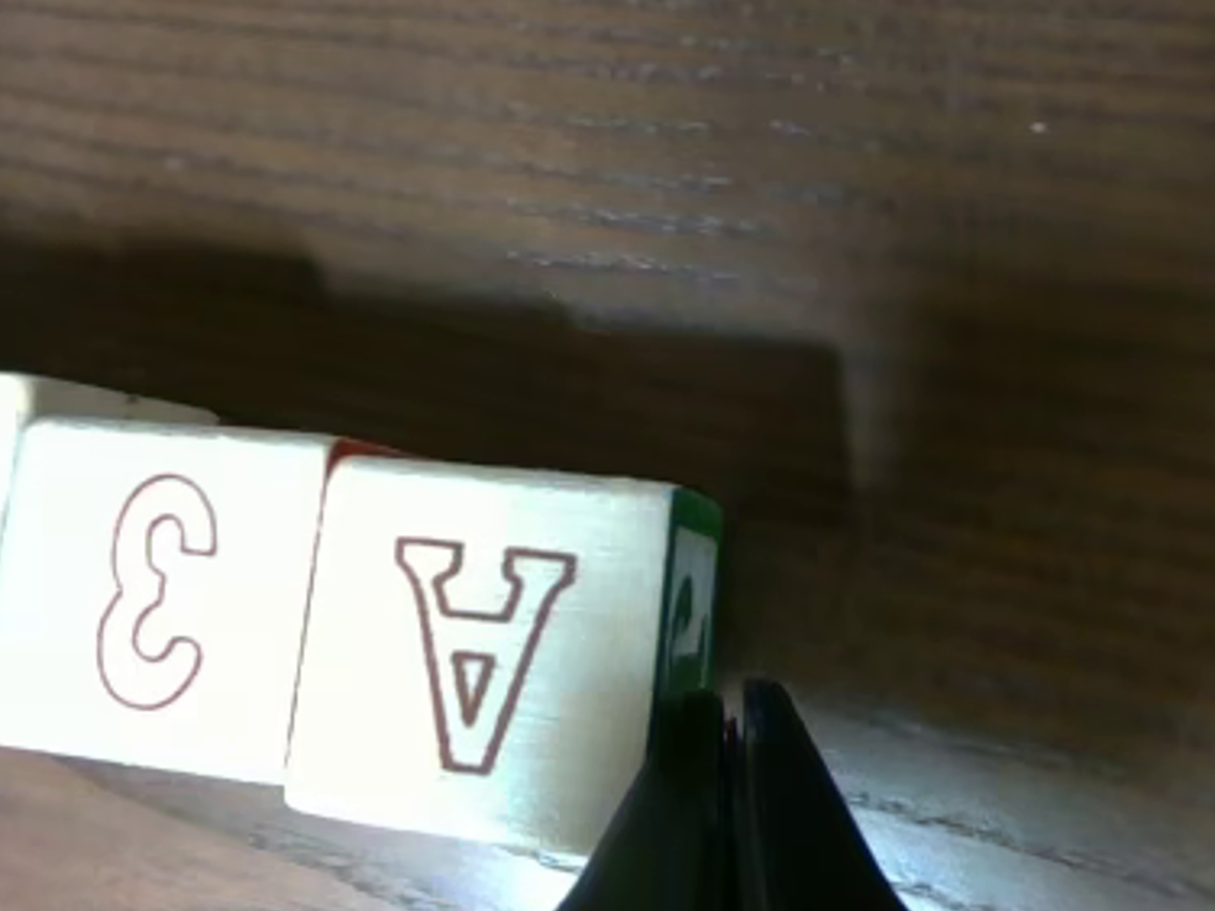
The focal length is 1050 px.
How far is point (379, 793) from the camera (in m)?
0.084
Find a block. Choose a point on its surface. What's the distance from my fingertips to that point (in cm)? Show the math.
Where the fingertips would meet: at (702, 774), depth ≈ 9.5 cm
Block: at (508, 625), depth ≈ 8.3 cm
Forward = object depth − fingertip depth = 8.3 − 9.5 = -1.2 cm
Right of the fingertips ≈ -1.5 cm
Down from the fingertips ≈ -1.6 cm
Straight-line distance = √(forward² + right² + down²) = √((-1.2)² + (-1.5)² + (-1.6)²) = 2.5 cm
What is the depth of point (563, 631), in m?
0.083
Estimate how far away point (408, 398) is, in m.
0.121
